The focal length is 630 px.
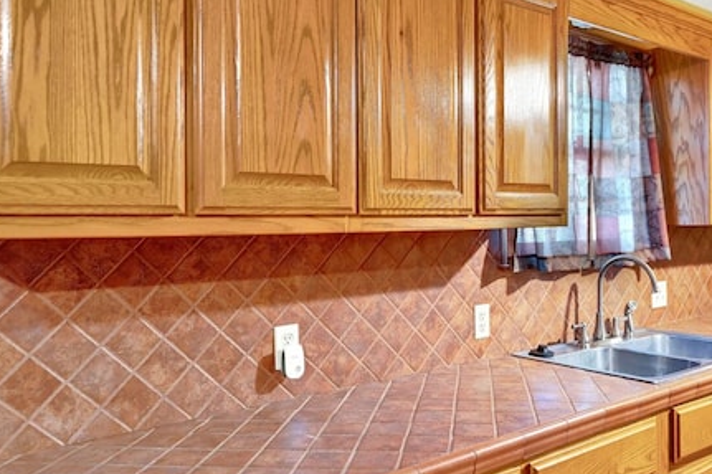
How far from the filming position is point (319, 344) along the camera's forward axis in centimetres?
177

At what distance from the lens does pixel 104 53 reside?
1.18 meters

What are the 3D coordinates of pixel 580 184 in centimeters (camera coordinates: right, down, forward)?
(88, -21, 238)

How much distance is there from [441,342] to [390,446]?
2.37ft

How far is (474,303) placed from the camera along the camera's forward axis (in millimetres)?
2098

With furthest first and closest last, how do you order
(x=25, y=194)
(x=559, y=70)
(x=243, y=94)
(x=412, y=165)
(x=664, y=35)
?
(x=664, y=35), (x=559, y=70), (x=412, y=165), (x=243, y=94), (x=25, y=194)

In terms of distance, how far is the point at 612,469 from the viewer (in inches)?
60.3

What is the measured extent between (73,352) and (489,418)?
0.95m

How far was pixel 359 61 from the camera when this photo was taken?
148 centimetres

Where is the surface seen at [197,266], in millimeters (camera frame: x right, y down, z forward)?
(-387, 73, 1595)

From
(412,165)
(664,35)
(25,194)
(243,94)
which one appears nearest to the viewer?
(25,194)

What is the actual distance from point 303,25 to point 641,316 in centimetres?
200

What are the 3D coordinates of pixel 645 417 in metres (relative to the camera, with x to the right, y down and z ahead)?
(0.78, 0.48, 1.62)

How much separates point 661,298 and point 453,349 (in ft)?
4.10

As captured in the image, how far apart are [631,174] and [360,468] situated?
1875mm

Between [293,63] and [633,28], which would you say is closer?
[293,63]

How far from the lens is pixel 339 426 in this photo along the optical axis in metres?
1.47

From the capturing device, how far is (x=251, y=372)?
1.67 meters

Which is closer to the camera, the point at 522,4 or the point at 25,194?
the point at 25,194

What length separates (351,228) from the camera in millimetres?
1490

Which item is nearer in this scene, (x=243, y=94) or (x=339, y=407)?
(x=243, y=94)

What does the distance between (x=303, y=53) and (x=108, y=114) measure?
433 millimetres

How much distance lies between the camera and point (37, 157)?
44.4 inches
